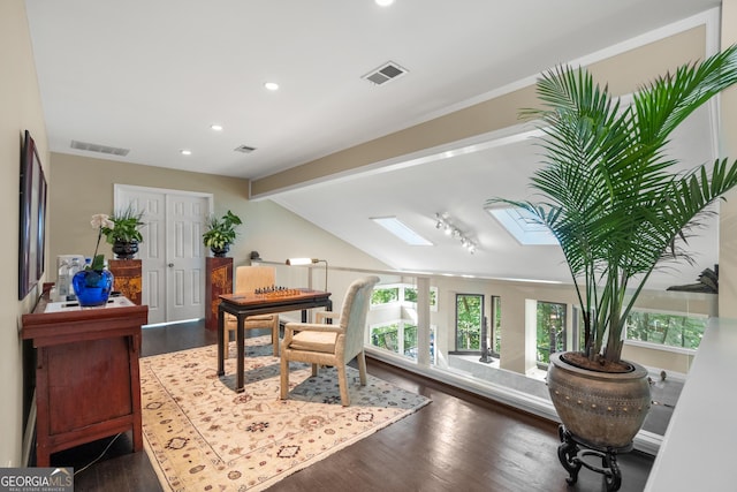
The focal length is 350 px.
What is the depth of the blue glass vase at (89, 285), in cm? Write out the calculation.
Endpoints: (71, 283), (112, 283)
Real size: about 26.2 cm
Apparent size = 112 - 71 = 41 px
Depth = focal length * real size / apparent size = 350 * 26.2 / 41 = 223.7 cm
